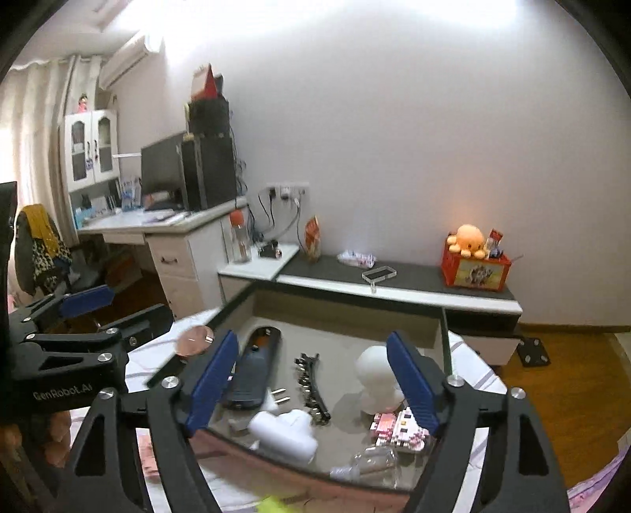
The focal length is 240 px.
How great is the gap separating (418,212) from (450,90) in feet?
2.207

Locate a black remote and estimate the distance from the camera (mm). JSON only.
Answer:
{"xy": [252, 371], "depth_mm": 235}

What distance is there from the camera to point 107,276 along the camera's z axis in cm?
162.9

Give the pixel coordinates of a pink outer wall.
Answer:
(315,485)

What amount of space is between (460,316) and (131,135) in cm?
258.3

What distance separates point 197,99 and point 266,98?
0.367m

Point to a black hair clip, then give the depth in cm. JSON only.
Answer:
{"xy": [312, 389], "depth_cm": 23.4}

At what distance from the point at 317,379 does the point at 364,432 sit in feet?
0.282

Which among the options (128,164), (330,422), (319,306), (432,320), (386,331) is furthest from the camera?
(128,164)

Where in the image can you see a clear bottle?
(371, 466)

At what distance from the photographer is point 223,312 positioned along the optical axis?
0.992ft

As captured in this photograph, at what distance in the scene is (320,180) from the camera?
1.189 m

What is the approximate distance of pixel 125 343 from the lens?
0.305 ft

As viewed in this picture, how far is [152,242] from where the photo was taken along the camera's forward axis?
988mm

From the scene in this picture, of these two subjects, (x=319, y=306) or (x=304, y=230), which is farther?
(x=304, y=230)

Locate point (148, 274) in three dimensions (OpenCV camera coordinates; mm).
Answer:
(-1644, 42, 2084)

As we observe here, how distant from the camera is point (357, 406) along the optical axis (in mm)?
225

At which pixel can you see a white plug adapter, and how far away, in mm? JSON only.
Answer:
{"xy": [284, 430], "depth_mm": 158}

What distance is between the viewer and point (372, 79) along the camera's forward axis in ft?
2.864

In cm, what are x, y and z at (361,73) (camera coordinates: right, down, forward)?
(24.7, -95.3, 87.0)

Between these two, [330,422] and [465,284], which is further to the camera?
[465,284]

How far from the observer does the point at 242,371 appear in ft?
0.768

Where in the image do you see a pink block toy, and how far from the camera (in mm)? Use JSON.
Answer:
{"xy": [398, 428], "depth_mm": 171}
